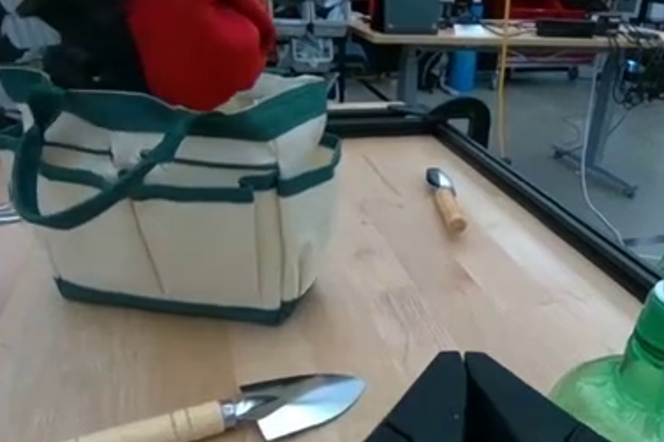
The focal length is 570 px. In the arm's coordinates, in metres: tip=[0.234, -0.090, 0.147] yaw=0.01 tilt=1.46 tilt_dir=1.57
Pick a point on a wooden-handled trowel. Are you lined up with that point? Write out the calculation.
Wooden-handled trowel: pixel (287, 405)
Going straight down, the gripper lands: below the image
Gap right in the image: about -0.066 m
Gap up in the image: about 0.155 m
Image right, in the arm's axes = (cos(yaw), sin(yaw)) = (cos(0.01), sin(0.01)) = (1.000, 0.010)
Image up, in the arm's axes = (-sin(yaw), cos(yaw)) = (-0.010, 1.000)
Move = gap right * image right + gap up * image up = -0.066 * (1.000, 0.010) + 0.155 * (-0.010, 1.000) = (-0.068, 0.154) m
Goal = tip + move = (0.234, -0.090) + (-0.068, 0.154) = (0.166, 0.064) m
Length of the move = sqrt((-0.068)^2 + 0.154^2) = 0.168 m
Lined up (within 0.02 m)? 0.168 >= 0.02, so no
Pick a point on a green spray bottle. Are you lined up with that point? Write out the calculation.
Green spray bottle: pixel (640, 395)
Going straight down, the gripper lands: below the image
Gap right in the image: about 0.087 m
Gap up in the image: about 0.089 m
Image right, in the arm's axes = (cos(yaw), sin(yaw)) = (cos(0.01), sin(0.01)) = (1.000, 0.010)
Image up, in the arm's axes = (-sin(yaw), cos(yaw)) = (-0.010, 1.000)
Move = gap right * image right + gap up * image up = 0.087 * (1.000, 0.010) + 0.089 * (-0.010, 1.000) = (0.086, 0.090) m
Goal = tip + move = (0.234, -0.090) + (0.086, 0.090) = (0.320, 0.000) m
Length of the move = sqrt(0.086^2 + 0.090^2) = 0.124 m
Lined up (within 0.02 m)? 0.124 >= 0.02, so no
